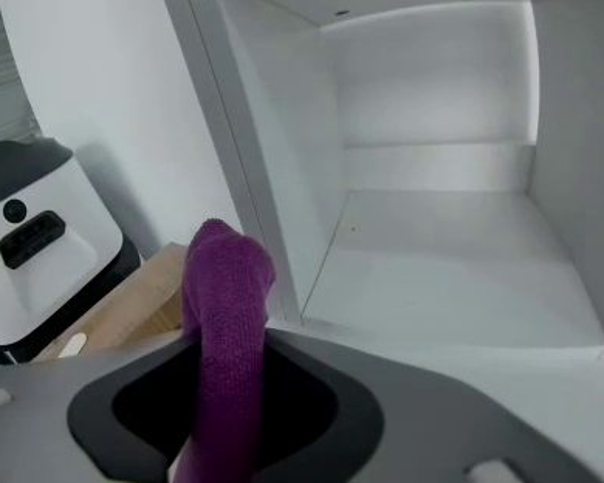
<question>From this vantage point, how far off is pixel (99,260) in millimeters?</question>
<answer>461</answer>
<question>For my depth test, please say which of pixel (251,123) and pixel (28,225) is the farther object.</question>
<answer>pixel (28,225)</answer>
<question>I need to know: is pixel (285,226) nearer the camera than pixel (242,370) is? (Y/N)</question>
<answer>N</answer>
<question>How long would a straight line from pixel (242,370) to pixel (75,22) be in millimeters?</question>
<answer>811</answer>
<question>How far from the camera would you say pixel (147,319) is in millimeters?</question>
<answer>324</answer>
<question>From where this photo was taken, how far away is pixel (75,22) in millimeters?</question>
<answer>251</answer>
